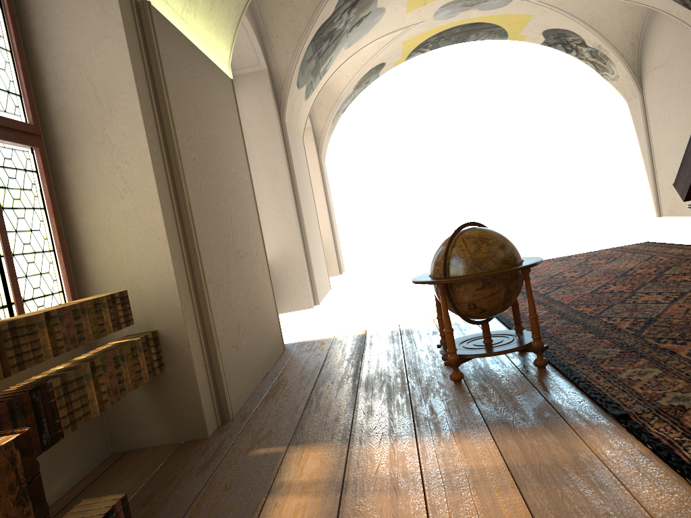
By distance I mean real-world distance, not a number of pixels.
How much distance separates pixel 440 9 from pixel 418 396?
50.2 ft

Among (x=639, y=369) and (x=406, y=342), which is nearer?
(x=639, y=369)

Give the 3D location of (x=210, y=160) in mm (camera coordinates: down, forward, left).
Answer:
(-1231, 6648, 1503)

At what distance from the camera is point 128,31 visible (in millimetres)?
5134

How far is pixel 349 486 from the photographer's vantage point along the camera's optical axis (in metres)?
3.77

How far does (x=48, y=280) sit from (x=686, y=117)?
60.9ft

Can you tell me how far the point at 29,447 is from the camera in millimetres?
1359

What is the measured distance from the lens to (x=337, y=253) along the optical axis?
69.9ft

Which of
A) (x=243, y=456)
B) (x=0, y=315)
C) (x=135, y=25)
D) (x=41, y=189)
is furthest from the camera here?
(x=135, y=25)

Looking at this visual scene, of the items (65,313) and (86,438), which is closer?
(65,313)

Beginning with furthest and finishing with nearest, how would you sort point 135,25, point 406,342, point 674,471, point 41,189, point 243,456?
1. point 406,342
2. point 135,25
3. point 41,189
4. point 243,456
5. point 674,471

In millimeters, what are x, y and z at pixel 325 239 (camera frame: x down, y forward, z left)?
(-1113, 20897, 695)

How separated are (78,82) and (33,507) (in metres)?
4.63

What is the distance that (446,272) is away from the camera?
559 cm

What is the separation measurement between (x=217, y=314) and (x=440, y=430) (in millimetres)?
2559

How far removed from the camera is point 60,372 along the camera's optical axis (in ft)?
12.6

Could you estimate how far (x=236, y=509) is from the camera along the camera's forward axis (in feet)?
12.3

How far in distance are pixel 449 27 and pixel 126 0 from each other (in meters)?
16.5

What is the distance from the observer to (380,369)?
21.6 feet

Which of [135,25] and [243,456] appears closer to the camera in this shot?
[243,456]

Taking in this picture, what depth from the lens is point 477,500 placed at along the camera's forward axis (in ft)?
10.8

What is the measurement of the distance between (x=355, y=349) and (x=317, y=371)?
3.37 feet

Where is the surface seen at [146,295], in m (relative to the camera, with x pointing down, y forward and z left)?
(0.21, 5.24, 1.74)
